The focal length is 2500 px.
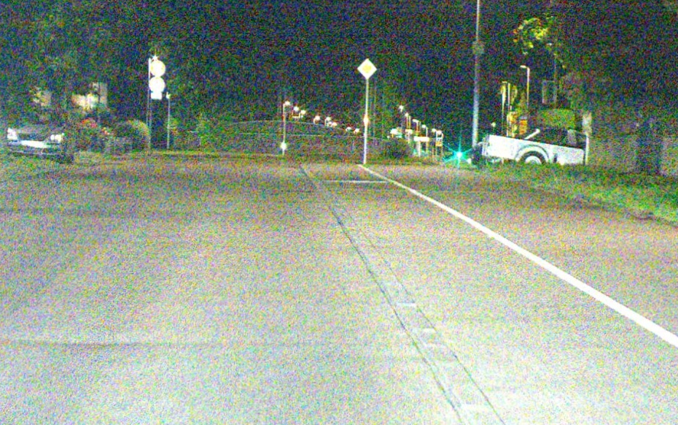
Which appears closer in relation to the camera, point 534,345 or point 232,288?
point 534,345

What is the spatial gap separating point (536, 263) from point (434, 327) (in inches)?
259

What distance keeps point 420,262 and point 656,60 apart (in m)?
24.0

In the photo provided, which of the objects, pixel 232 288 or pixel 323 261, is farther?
pixel 323 261

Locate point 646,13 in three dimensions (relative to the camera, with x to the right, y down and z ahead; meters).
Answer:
(6.35, -4.08, 51.57)

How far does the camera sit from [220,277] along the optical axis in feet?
70.0

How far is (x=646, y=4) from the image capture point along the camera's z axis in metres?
51.3

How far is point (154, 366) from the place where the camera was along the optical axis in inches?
562

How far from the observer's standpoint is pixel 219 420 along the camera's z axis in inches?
467

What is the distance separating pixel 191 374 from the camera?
13813 mm

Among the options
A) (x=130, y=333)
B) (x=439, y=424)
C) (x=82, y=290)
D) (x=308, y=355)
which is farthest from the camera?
(x=82, y=290)

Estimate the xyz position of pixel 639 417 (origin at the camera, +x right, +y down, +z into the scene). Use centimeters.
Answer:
(142, 96, 1182)

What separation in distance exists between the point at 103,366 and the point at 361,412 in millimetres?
2442

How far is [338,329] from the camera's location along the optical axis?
651 inches

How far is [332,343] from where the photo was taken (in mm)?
15724

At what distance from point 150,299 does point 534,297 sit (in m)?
2.90

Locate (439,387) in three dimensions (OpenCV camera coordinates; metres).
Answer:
(0.54, 0.93, 13.40)

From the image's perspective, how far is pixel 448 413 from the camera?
40.3 ft

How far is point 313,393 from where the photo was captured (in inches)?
513

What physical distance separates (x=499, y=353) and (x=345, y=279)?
6.26 m

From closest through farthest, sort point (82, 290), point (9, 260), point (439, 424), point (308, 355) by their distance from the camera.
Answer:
point (439, 424)
point (308, 355)
point (82, 290)
point (9, 260)

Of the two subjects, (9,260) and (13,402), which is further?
(9,260)

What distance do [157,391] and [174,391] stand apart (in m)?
0.09
